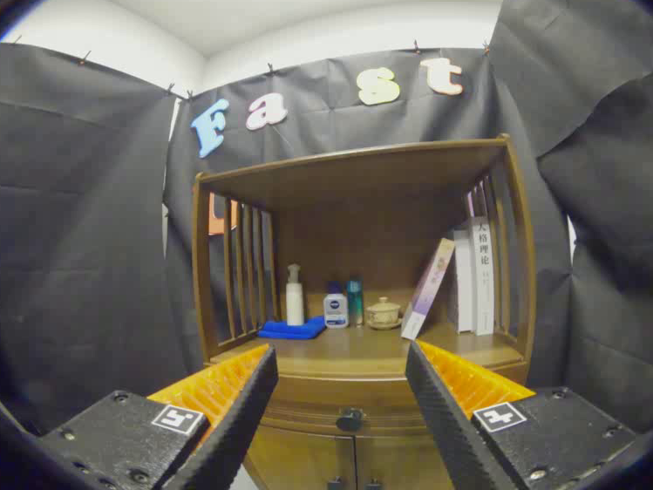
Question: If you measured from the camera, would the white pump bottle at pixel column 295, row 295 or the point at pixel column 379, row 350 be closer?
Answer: The point at pixel column 379, row 350.

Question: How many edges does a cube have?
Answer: Twelve edges.

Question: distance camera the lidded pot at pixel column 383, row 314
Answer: Its depth is about 62.1 centimetres.

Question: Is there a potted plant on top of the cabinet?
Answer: No, there is not.

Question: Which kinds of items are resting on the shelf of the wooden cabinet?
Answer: Books, bottles, a folded cloth and a lidded cup.

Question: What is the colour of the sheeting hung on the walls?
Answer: The sheeting on the walls is black.

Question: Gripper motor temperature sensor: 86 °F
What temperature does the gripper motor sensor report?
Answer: The gripper motor sensor reports a temperature of 86 °F.

